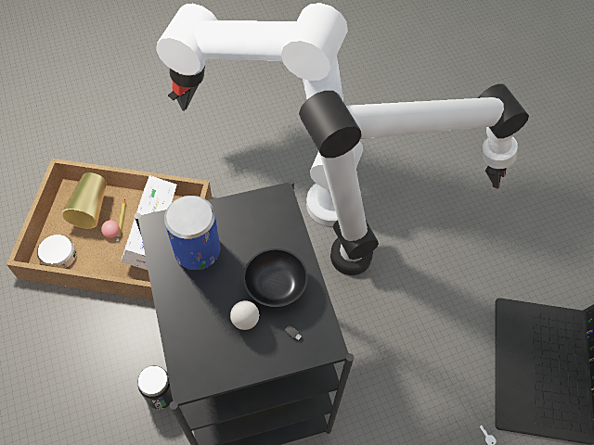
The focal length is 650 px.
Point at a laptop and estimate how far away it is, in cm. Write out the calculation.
Position in the image: (544, 370)
Opposite edges: (544, 305), (544, 437)
Span in pixels = 437 - 305 = 132 px
True span ≈ 30.2 cm
Distance = focal length * true span / span in pixels = 650 * 30.2 / 132 = 148.7 cm
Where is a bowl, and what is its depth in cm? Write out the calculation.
Position in the image: (275, 277)
Opposite edges: (243, 277), (307, 277)
Span in pixels = 307 - 243 = 64 px
True span ≈ 9.8 cm
Distance = focal length * true span / span in pixels = 650 * 9.8 / 64 = 99.5 cm
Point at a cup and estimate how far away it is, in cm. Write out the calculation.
Position in the image: (85, 201)
Opposite edges: (76, 225), (100, 176)
Span in pixels = sqrt((100 - 76)^2 + (225 - 176)^2) = 55 px
True span ≈ 13.3 cm
Distance = focal length * true span / span in pixels = 650 * 13.3 / 55 = 157.2 cm
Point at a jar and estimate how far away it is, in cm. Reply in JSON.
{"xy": [155, 387], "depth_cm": 130.6}
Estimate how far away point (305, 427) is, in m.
1.367
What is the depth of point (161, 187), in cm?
154.2
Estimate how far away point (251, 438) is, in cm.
135.3
